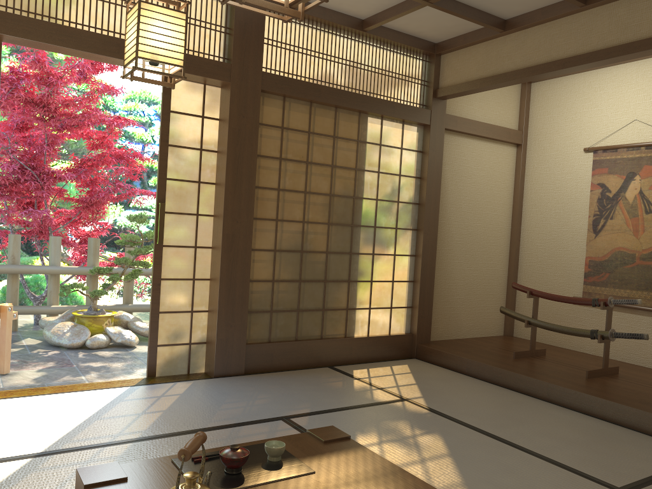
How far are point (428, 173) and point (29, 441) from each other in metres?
3.89

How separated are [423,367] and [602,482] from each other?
2.29 metres

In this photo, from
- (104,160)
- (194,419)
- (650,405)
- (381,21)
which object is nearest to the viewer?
(194,419)

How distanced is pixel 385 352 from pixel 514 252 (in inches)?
77.1

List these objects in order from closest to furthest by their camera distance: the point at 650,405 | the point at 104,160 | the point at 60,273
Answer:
the point at 650,405
the point at 60,273
the point at 104,160

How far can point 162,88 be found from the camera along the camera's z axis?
13.6 ft

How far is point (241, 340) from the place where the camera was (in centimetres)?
439

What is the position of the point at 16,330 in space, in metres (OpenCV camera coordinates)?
(-3.29, 0.91, 6.00)

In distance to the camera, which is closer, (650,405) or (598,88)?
(650,405)

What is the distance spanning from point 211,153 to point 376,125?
1581mm

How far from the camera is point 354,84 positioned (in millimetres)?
4951

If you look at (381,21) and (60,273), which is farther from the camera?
(60,273)

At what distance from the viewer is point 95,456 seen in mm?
2734

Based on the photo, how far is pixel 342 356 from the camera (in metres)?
4.98

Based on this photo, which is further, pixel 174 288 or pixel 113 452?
pixel 174 288

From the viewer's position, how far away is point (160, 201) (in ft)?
13.7

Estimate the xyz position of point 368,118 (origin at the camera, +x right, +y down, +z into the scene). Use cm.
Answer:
(38, -113, 506)

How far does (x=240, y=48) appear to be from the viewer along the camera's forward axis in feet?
13.9

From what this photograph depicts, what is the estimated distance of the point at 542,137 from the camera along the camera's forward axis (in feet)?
19.6

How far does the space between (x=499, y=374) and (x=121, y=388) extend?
2909mm

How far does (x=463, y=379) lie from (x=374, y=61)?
9.42ft

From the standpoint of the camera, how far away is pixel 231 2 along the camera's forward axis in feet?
5.43

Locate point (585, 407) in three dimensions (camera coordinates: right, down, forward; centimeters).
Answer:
(183, 115, 397)
